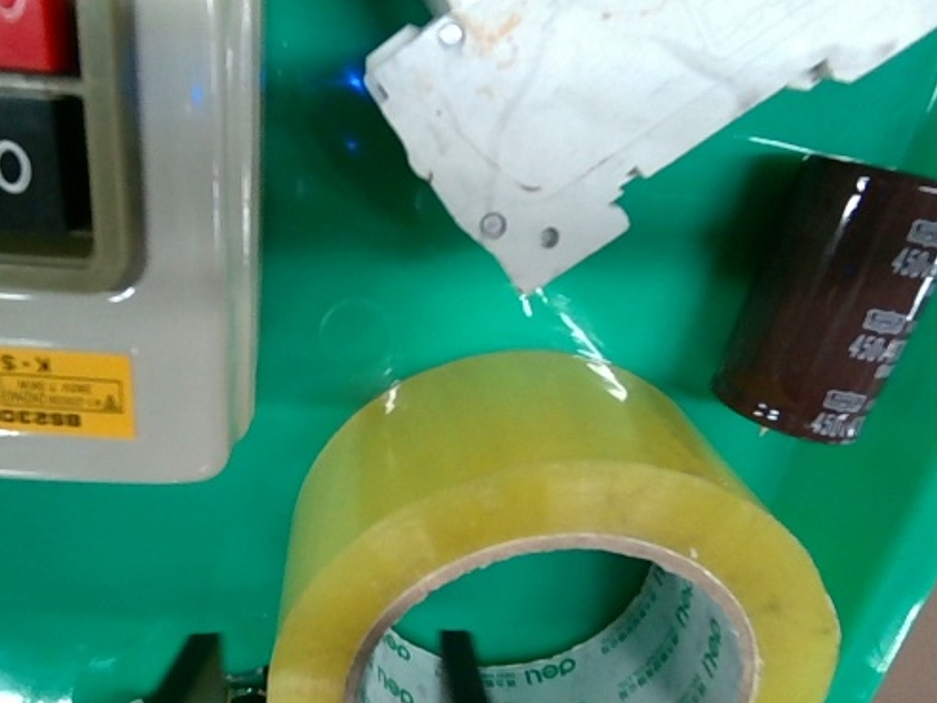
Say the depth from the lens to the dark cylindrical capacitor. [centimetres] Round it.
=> 13 centimeters
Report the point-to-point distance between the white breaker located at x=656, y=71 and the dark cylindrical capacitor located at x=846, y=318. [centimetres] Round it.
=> 6 centimeters
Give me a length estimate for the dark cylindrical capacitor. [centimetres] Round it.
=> 5 centimeters
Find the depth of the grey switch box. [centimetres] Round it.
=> 9 centimeters
